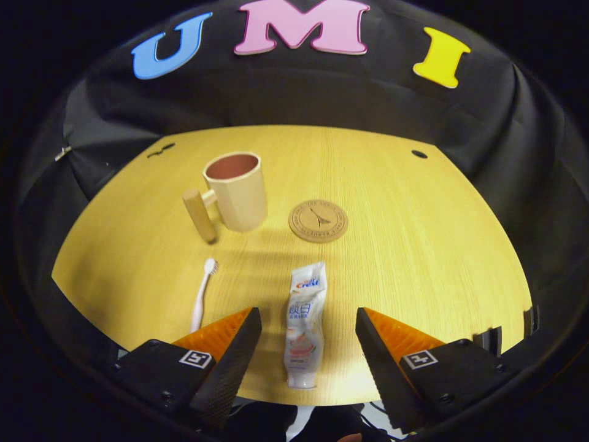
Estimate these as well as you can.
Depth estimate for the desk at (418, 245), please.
25.0 centimetres.
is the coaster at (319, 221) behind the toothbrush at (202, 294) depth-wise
Yes.
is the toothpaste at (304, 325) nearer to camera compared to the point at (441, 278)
Yes.
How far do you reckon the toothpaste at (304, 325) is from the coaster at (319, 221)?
17.3 centimetres.
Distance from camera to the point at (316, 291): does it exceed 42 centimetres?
No.
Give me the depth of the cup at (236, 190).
22.4 centimetres.
